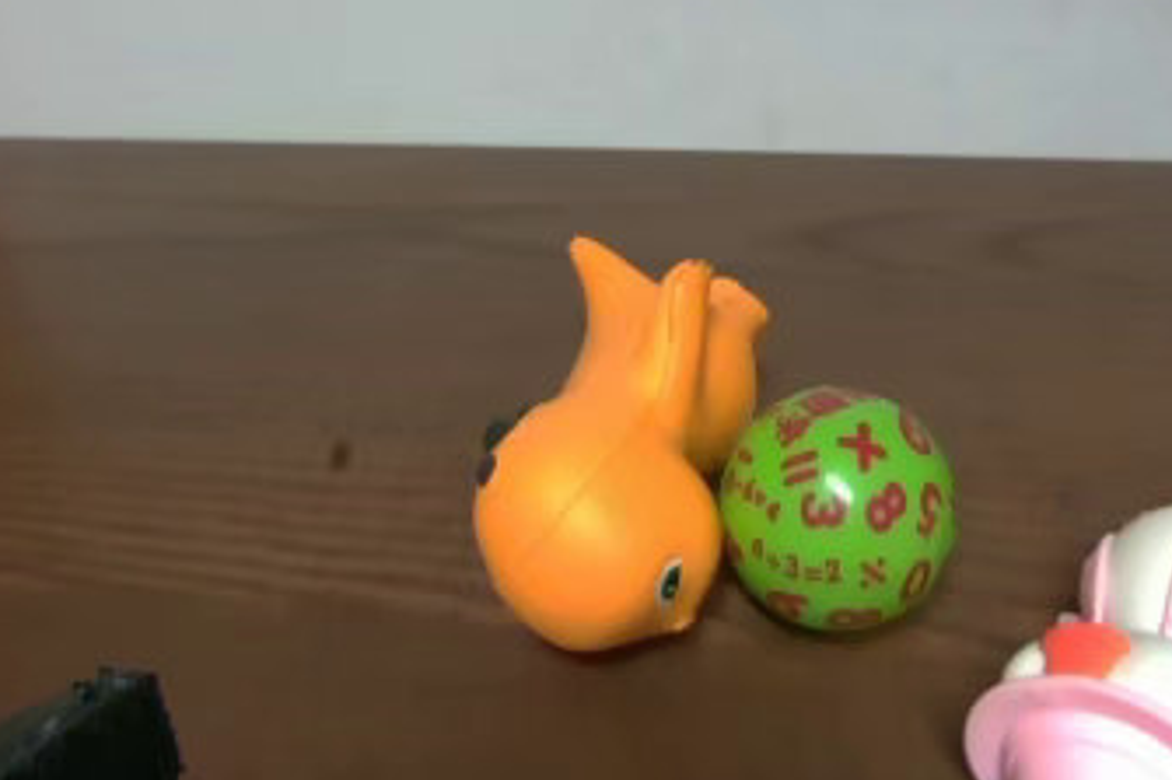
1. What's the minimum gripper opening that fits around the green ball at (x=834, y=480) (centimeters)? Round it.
Approximately 6cm.
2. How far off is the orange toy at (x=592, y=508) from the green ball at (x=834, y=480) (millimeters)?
Approximately 63mm.
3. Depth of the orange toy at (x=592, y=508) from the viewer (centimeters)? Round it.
Approximately 29cm.
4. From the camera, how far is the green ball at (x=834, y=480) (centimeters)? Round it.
Approximately 30cm.
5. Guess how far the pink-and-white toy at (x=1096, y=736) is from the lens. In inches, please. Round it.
Approximately 10in.
